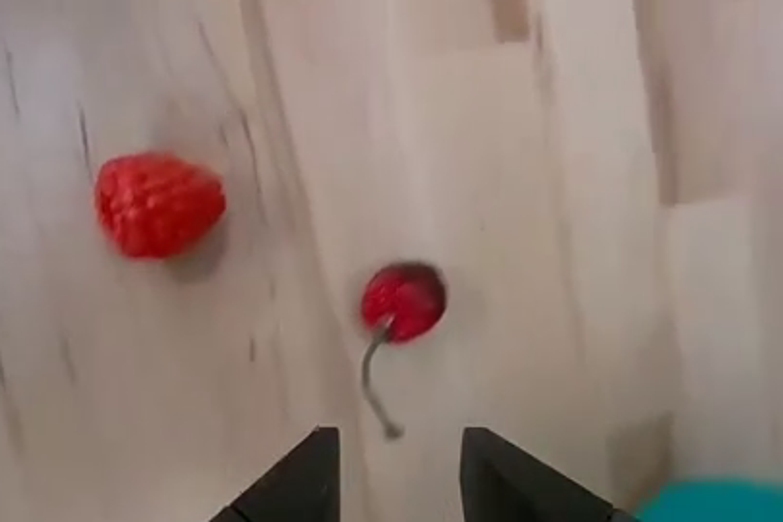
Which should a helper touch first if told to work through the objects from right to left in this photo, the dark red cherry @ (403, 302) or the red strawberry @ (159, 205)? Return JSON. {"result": "the dark red cherry"}
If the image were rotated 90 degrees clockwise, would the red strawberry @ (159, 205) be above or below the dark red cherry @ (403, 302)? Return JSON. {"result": "above"}
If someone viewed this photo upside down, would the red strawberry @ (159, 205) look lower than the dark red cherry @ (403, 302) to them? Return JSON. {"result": "yes"}
